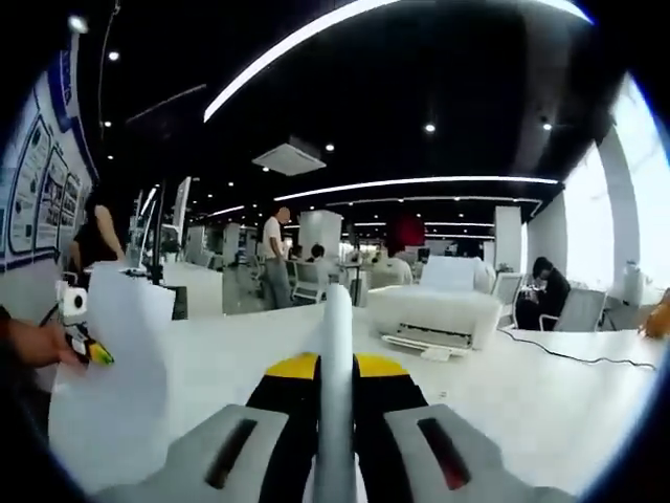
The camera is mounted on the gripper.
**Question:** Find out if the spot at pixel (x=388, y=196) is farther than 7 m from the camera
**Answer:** No

